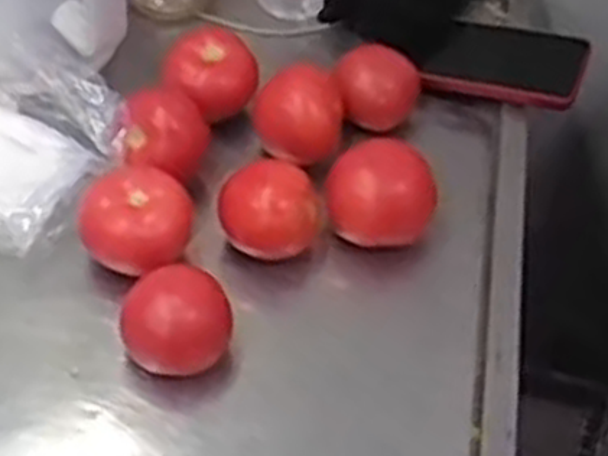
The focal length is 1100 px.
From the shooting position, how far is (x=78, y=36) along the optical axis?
2.577 ft

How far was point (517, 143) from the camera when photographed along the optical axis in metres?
0.828

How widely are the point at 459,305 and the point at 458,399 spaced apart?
7.0 cm

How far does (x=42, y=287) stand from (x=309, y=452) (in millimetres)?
215

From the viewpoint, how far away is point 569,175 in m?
1.141

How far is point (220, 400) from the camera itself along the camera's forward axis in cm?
68.7

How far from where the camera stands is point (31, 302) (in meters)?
0.731

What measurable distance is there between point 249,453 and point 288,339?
86 mm

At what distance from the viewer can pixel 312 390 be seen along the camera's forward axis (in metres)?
0.697

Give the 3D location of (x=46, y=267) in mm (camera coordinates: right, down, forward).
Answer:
(-177, 27, 745)

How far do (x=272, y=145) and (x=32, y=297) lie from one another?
0.204 metres

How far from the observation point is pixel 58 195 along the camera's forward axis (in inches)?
28.71

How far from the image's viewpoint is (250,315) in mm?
729

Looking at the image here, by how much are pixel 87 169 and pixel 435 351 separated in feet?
0.864

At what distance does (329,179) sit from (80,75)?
19.2cm

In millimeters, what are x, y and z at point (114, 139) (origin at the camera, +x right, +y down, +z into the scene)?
(-133, -62, 764)

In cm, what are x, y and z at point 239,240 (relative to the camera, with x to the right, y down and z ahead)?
(-4.4, 0.8, 74.0)

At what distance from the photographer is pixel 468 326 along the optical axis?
2.354 ft
